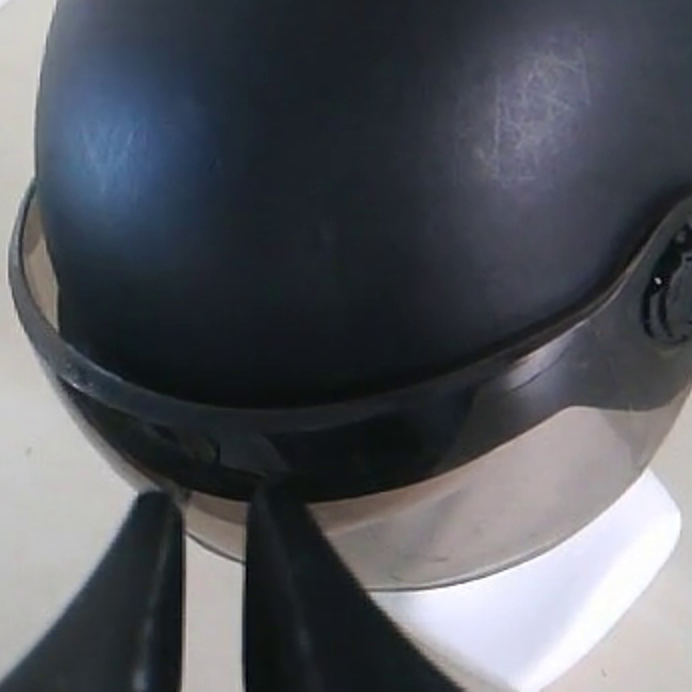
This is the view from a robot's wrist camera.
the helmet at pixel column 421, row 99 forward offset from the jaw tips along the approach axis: 5 inches.
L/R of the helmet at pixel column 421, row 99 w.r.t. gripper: Right.
